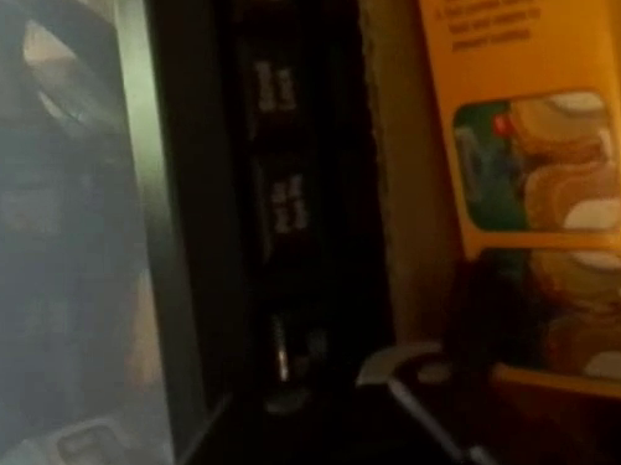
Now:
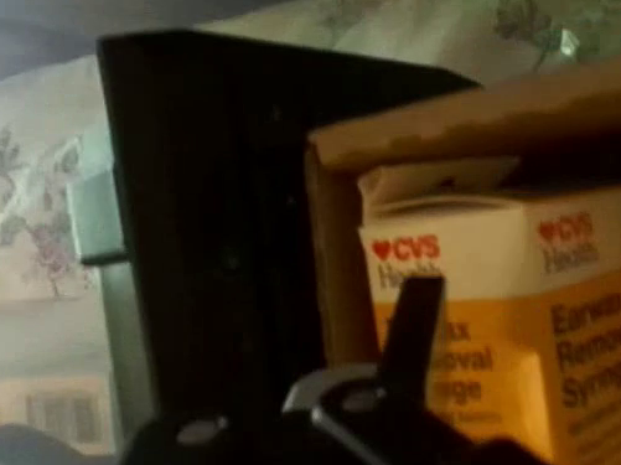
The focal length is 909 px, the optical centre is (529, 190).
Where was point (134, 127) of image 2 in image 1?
out of view
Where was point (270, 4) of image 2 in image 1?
out of view
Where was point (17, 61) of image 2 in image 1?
out of view
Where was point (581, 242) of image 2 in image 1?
out of view
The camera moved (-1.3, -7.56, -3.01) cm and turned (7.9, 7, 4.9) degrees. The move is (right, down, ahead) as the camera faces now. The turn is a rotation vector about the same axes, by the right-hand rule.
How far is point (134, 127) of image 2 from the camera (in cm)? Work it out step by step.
Match in image 1: out of view, so can't triangulate
Depth: about 17.2 cm
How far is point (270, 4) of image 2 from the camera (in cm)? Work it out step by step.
Match in image 1: out of view, so can't triangulate
Depth: about 32.8 cm
